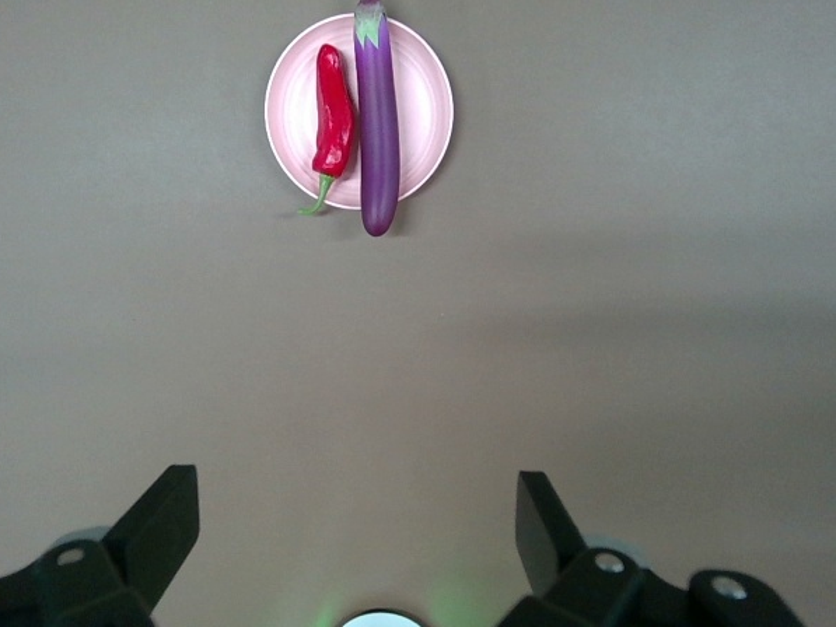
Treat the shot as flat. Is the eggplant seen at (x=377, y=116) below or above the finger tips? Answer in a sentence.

In the shot, the eggplant seen at (x=377, y=116) is above the finger tips.

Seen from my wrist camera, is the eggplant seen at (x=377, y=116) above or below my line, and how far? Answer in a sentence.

In the tool frame, the eggplant seen at (x=377, y=116)'s up/down displacement from the approach line is 0.207 meters up.

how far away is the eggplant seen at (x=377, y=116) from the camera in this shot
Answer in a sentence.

The estimated depth of the eggplant seen at (x=377, y=116) from the camera is 0.536 meters.

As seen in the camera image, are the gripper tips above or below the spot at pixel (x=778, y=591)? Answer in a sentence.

The gripper tips appear above the spot at pixel (x=778, y=591) in the camera image.

